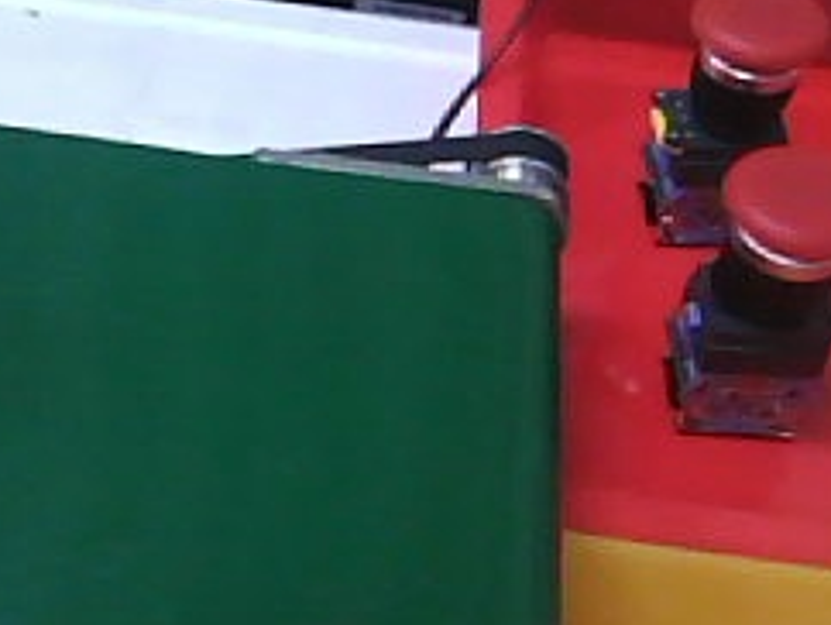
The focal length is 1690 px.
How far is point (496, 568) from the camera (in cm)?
34.0
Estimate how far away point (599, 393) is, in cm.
46.7
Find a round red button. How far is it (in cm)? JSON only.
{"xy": [760, 22], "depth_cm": 46.1}
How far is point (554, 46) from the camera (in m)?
0.572
